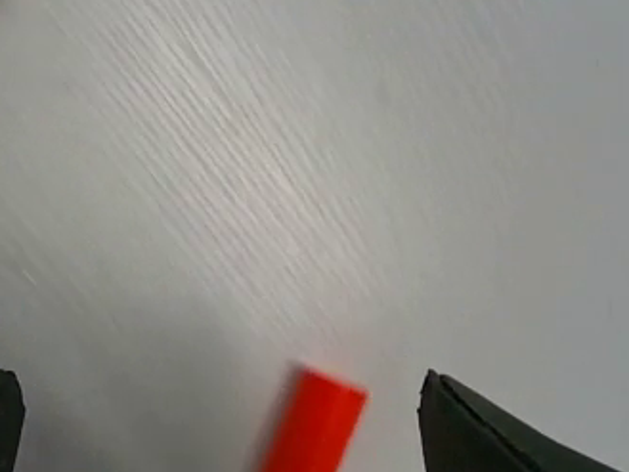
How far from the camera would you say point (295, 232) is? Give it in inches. 10.0 in
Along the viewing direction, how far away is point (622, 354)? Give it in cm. 28.3 cm
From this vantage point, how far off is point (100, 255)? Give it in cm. 23.9 cm
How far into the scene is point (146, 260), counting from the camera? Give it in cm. 24.2 cm
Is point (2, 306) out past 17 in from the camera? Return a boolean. false
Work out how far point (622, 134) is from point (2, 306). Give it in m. 0.224 m
